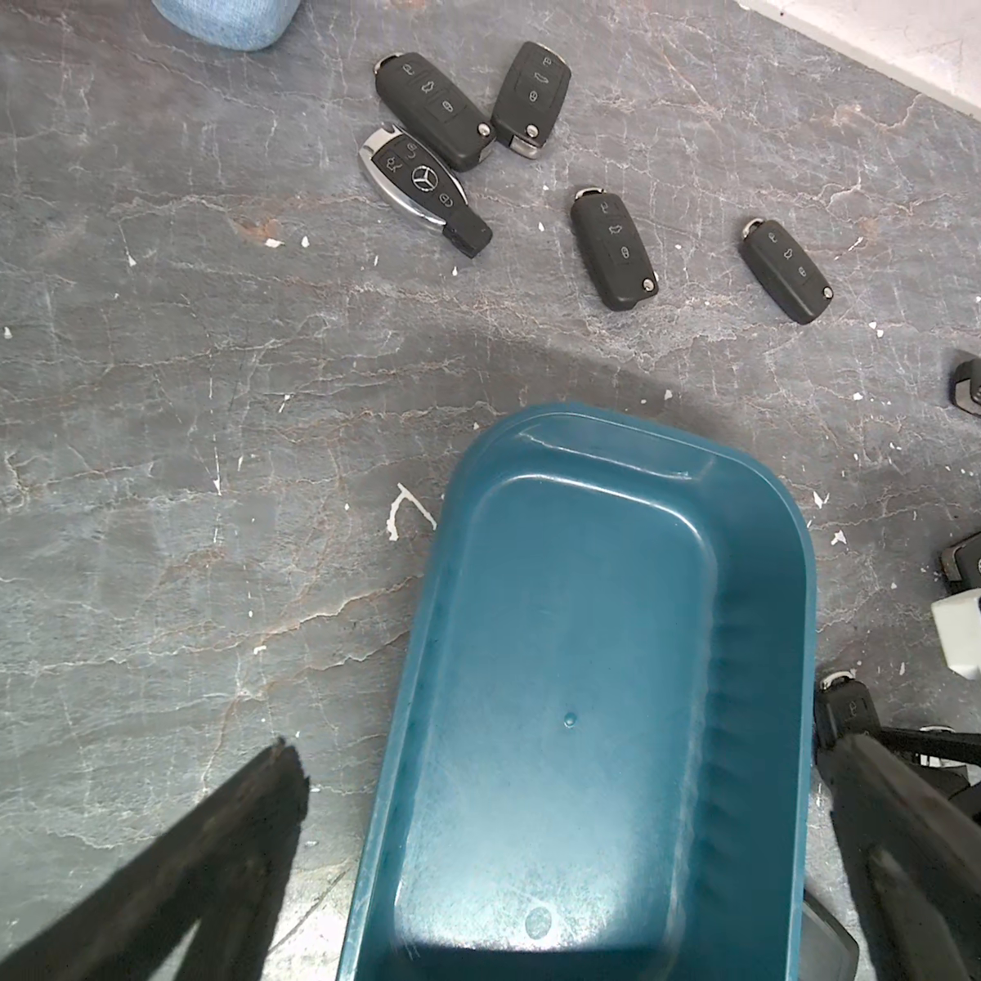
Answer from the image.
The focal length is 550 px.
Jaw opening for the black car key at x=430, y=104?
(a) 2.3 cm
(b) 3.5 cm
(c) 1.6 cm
(b) 3.5 cm
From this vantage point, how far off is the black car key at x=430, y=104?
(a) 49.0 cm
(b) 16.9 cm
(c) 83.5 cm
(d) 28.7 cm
(d) 28.7 cm
